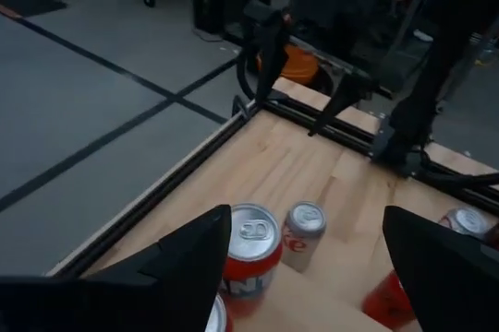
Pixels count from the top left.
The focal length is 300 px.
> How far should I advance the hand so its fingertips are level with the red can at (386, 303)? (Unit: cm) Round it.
23 cm
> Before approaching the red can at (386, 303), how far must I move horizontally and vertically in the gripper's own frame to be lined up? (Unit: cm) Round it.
13 cm right / 26 cm down
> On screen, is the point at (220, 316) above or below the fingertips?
below
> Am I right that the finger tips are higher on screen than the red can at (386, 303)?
yes
